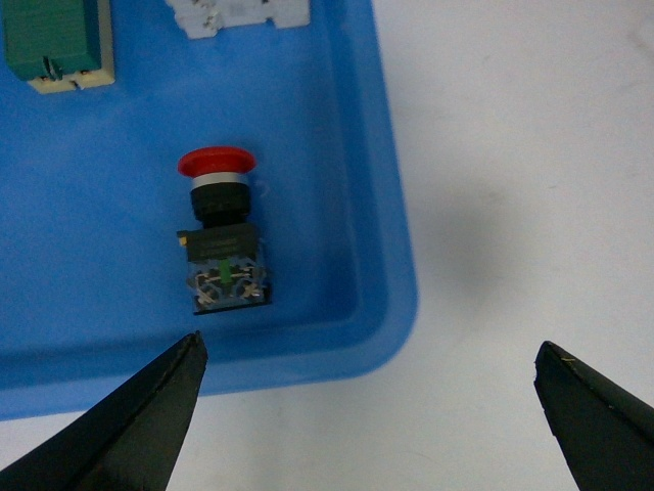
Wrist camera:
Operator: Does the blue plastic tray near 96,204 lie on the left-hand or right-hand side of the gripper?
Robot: left
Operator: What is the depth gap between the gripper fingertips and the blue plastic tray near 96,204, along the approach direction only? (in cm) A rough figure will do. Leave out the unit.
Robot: 13
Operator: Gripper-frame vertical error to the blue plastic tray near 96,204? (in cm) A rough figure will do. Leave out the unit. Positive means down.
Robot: 2
